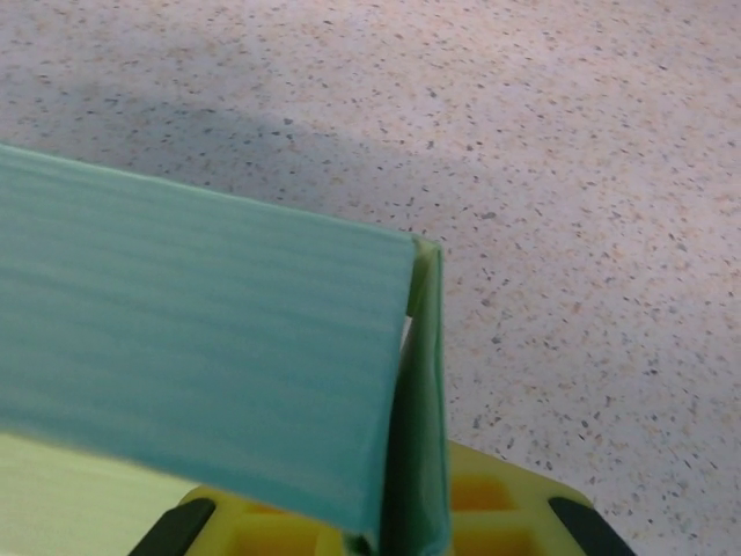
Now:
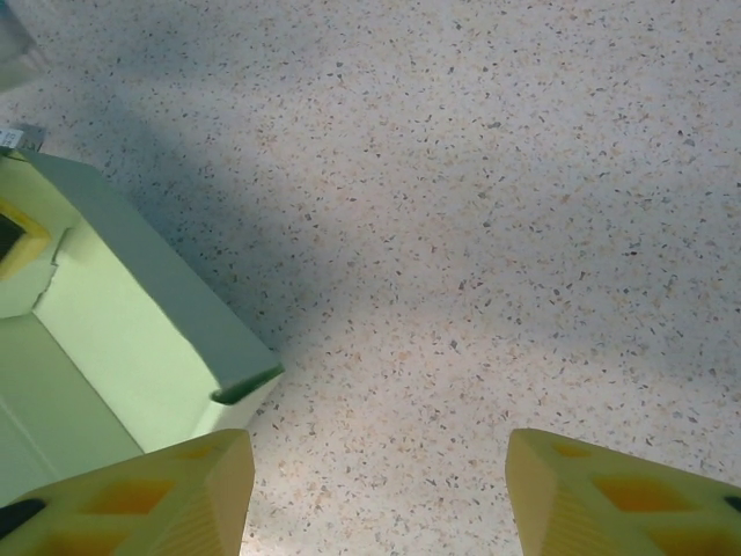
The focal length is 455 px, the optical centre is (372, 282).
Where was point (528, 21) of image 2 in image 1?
[508, 99]
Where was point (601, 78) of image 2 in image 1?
[590, 171]
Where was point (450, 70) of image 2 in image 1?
[430, 144]
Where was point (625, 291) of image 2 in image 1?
[654, 417]
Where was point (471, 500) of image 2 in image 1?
out of view
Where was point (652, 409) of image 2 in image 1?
out of view
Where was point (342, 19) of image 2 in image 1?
[287, 64]
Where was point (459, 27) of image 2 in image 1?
[433, 95]
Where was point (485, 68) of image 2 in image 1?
[469, 147]
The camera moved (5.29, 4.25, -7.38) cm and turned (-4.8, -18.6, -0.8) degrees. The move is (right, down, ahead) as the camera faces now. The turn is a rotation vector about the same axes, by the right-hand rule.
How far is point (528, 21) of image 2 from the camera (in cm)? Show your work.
Match in image 1: (508, 99)
Lens distortion: small
With the camera's turn undone = (508, 99) rotated by (4.8, 18.6, 0.8) degrees = (708, 18)
Parallax in x = 708 - 528 = 180 px
Pixels from centre = 708 - 372 = 336 px
Depth = (focal length * move right - pixels from centre * move ahead) / parallax = (455 * 5.29 - 336 * (-7.38)) / 180 = (2406.95 - (-2479.68)) / 180 = 4886.63 / 180 = 27.1 cm
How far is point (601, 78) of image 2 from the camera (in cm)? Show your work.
Match in image 1: (590, 171)
Lens distortion: small
With the camera's turn undone = (590, 171) rotated by (4.8, 18.6, 0.8) degrees = (828, 99)
Parallax in x = 828 - 601 = 227 px
Pixels from centre = 828 - 372 = 456 px
Depth = (focal length * move right - pixels from centre * move ahead) / parallax = (455 * 5.29 - 456 * (-7.38)) / 227 = (2406.95 - (-3365.28)) / 227 = 5772.23 / 227 = 25.4 cm
